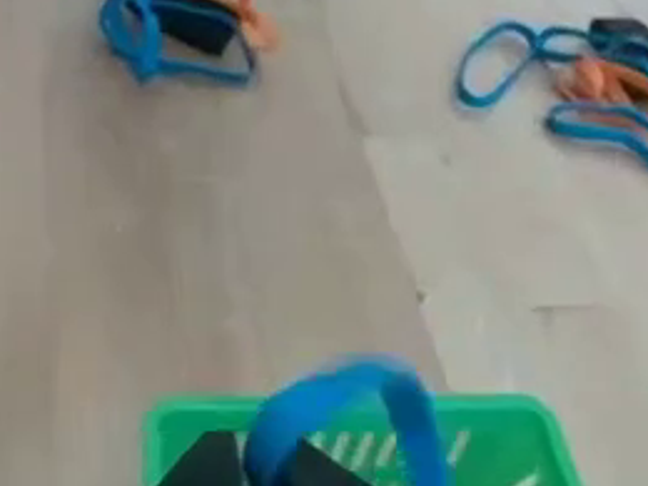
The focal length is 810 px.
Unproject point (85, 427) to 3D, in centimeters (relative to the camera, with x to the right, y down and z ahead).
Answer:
(-7.8, 6.0, 25.3)

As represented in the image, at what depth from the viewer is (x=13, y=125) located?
13.35 inches

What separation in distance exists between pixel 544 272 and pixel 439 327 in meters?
0.06

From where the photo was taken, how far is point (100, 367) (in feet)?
0.89

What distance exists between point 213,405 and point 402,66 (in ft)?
0.88

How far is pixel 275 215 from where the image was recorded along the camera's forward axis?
338 mm

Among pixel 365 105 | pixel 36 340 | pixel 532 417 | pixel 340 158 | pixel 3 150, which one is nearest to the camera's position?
pixel 532 417

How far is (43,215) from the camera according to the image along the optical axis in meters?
0.31

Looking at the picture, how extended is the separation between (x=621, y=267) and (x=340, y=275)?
124 millimetres

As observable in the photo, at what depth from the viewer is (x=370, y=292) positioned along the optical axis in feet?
1.06

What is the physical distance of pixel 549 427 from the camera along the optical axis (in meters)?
0.23

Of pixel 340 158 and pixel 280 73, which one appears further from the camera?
pixel 280 73

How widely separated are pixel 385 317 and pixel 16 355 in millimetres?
138

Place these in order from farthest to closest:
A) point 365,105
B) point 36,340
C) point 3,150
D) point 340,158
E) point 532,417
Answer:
1. point 365,105
2. point 340,158
3. point 3,150
4. point 36,340
5. point 532,417

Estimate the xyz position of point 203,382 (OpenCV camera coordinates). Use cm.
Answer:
(-4.2, 4.8, 27.6)

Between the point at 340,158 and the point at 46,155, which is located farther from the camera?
the point at 340,158

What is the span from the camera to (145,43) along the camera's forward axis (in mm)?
365

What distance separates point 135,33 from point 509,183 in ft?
0.61

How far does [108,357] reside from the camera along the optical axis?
0.27m

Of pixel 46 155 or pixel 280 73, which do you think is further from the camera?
pixel 280 73

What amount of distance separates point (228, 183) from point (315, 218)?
0.130ft

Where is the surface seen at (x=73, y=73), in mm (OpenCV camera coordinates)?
(-117, -79, 371)

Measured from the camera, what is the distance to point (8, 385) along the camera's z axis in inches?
10.09
